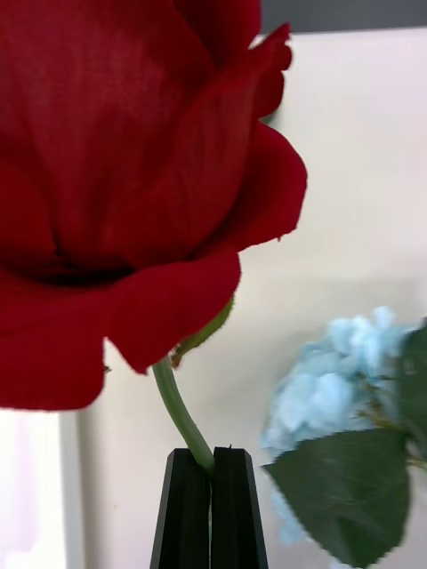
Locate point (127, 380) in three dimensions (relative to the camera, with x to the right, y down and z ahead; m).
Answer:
(-0.064, 0.074, 0.268)

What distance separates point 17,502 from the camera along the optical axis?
0.252 meters

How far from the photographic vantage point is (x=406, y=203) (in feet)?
0.957

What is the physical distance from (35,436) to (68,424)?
26 mm

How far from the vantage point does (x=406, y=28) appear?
1.020 ft

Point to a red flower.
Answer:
(116, 196)

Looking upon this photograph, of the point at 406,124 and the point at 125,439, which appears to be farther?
the point at 406,124

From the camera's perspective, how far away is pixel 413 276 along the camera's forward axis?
28.4cm

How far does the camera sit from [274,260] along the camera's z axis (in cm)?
28.2

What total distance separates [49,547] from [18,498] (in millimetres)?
41

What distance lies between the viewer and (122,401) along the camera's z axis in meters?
0.266

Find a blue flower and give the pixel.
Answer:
(338, 392)

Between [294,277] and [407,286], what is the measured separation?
9.3 cm

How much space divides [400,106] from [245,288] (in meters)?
0.213

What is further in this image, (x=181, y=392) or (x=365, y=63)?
(x=365, y=63)

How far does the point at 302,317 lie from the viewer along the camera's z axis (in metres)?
0.277

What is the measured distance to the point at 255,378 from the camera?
0.887 feet

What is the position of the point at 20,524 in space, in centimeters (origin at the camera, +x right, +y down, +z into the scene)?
(-13.9, 17.4, 25.0)
